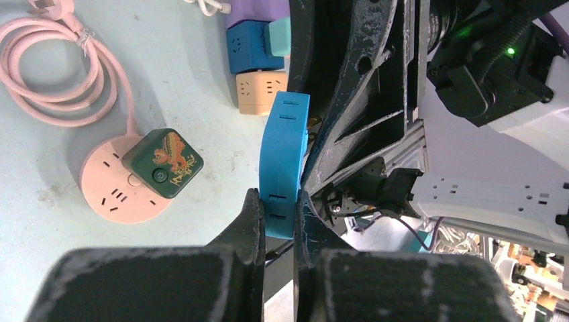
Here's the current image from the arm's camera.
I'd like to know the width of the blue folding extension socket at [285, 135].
approx. 17 mm
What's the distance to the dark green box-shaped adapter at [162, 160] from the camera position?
approx. 286 mm
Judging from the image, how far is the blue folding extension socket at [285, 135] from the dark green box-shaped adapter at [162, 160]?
approx. 212 mm
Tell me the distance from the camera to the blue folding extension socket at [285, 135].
approx. 114 mm
